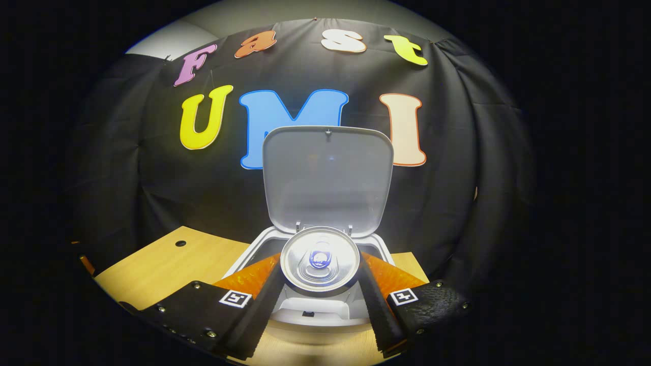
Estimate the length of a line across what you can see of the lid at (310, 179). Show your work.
True size ≈ 20.1 cm
Opposite edges: (263, 176), (389, 184)
Size in the image = sqrt((389 - 263)^2 + (184 - 176)^2) = 126 px
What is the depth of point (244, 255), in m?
0.194
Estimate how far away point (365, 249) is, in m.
0.266
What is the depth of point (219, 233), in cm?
58.7
